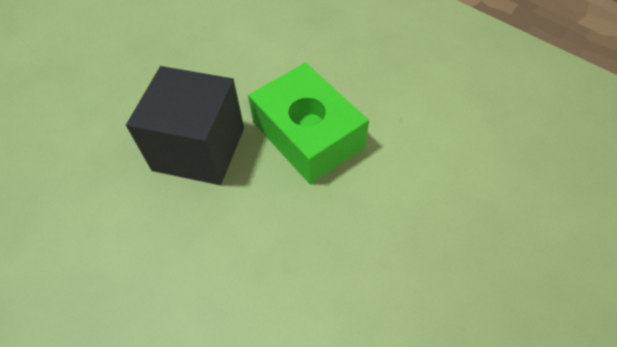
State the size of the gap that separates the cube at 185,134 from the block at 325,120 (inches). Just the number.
0.3

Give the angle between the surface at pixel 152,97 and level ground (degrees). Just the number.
0

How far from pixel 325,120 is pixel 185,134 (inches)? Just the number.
3.1

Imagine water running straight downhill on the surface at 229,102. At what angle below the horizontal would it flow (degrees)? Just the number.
90

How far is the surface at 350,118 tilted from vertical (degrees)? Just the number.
90

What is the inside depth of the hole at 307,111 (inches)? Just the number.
0.6

